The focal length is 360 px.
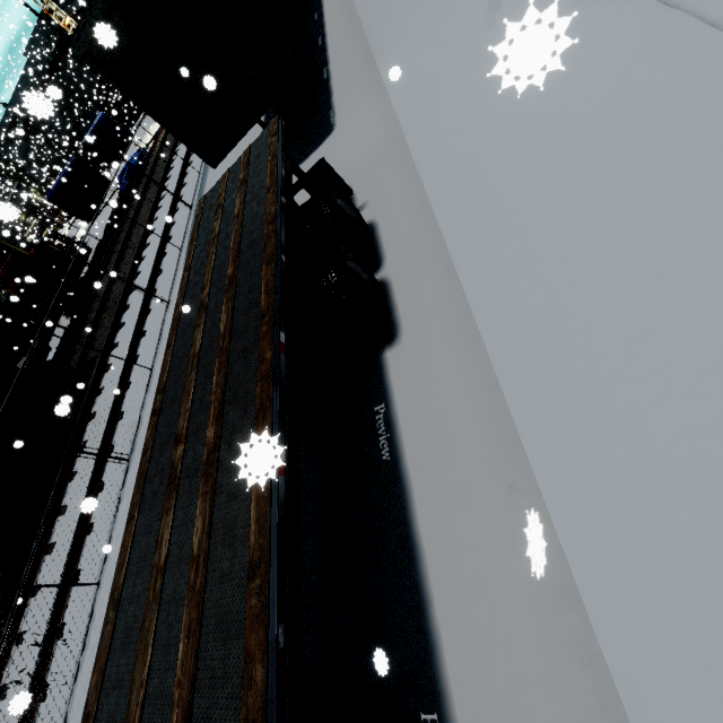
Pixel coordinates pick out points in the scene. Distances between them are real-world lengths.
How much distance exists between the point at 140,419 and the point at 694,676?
8.42 meters

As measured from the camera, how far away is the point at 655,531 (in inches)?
76.8

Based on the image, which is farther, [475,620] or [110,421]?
[110,421]

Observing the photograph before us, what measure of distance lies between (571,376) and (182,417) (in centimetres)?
336

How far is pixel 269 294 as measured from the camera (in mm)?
3344

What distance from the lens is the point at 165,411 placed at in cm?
383

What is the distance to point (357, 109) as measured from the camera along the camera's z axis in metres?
7.50

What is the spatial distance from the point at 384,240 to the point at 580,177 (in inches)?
104

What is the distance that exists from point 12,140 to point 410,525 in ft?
235

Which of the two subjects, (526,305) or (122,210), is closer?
(526,305)

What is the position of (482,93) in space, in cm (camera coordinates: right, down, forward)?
(145, -320, 431)

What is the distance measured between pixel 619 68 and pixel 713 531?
3.79m

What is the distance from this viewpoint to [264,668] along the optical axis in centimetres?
184

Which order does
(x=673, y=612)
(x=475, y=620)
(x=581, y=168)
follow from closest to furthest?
(x=673, y=612) < (x=475, y=620) < (x=581, y=168)

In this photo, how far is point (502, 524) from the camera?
2.86 metres

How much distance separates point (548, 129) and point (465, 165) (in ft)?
2.76

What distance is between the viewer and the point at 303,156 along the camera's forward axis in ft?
27.4

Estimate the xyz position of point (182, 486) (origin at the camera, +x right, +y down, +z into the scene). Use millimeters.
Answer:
(-1505, 1049, 3039)

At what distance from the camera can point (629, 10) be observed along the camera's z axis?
3406 millimetres

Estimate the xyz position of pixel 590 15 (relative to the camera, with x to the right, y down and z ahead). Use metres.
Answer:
(2.34, -3.55, 3.71)

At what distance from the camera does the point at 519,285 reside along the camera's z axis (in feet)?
9.95

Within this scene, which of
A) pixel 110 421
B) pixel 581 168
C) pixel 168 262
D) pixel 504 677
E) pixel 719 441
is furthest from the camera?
pixel 168 262

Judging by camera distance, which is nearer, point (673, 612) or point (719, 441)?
point (673, 612)
